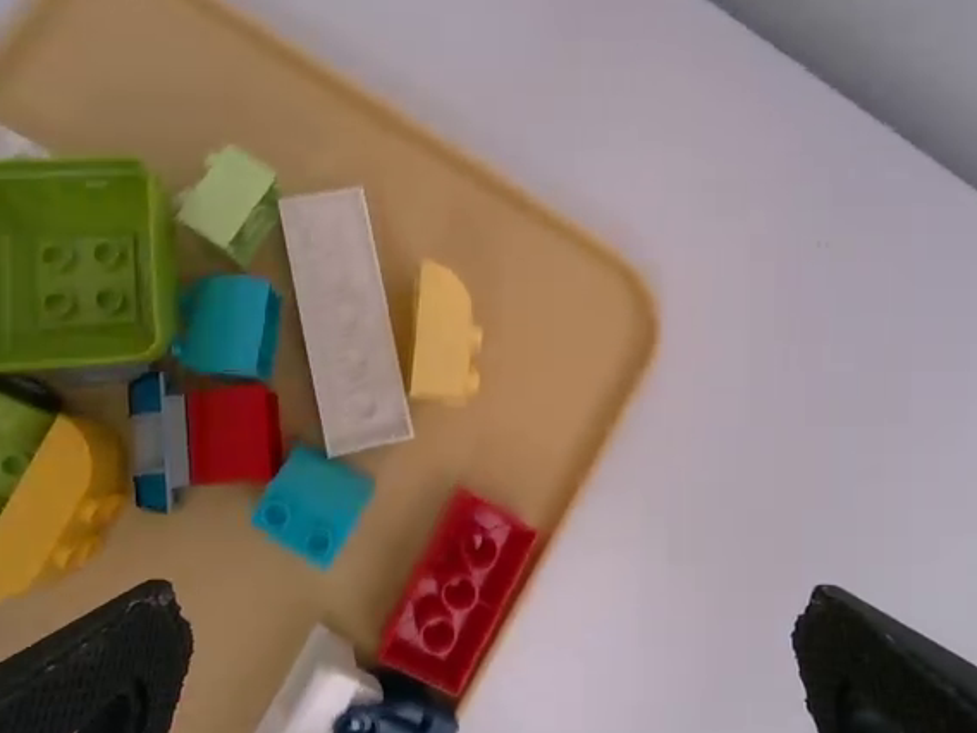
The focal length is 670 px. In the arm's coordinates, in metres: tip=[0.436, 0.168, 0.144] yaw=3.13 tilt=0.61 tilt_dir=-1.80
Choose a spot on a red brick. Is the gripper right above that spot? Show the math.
Red brick: pixel (463, 594)
Spot straight below the gripper: (423, 527)
Offset right in the picture ≈ 0.013 m
Offset up in the picture ≈ -0.022 m
Picture right, in the arm's axes = (cos(yaw), sin(yaw)) = (cos(3.13), sin(3.13)) = (-1.000, 0.012)
Picture up, in the arm's axes = (-sin(yaw), cos(yaw)) = (-0.012, -1.000)
Move = offset right × picture right + offset up × picture up = 0.013 × (-1.000, 0.012) + (-0.022) × (-0.012, -1.000) = (-0.013, 0.022) m
New position = tip + move = (0.436, 0.168) + (-0.013, 0.022) = (0.423, 0.190) m
Distance to move = √((-0.013)² + 0.022²) = 0.026 m
Lined up (within 0.02 m)? 0.026 ≥ 0.02, so no
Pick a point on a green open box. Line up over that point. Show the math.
Green open box: pixel (86, 303)
Spot straight below the gripper: (423, 527)
Offset right in the picture ≈ -0.116 m
Offset up in the picture ≈ 0.079 m
Picture right, in the arm's axes = (cos(yaw), sin(yaw)) = (cos(3.13), sin(3.13)) = (-1.000, 0.012)
Picture up, in the arm's axes = (-sin(yaw), cos(yaw)) = (-0.012, -1.000)
Move = offset right × picture right + offset up × picture up = -0.116 × (-1.000, 0.012) + 0.079 × (-0.012, -1.000) = (0.115, -0.080) m
New position = tip + move = (0.436, 0.168) + (0.115, -0.080) = (0.551, 0.088) m
Distance to move = √(0.115² + (-0.080)²) = 0.140 m
Already lined up (within 0.02 m)? 0.140 ≥ 0.02, so no
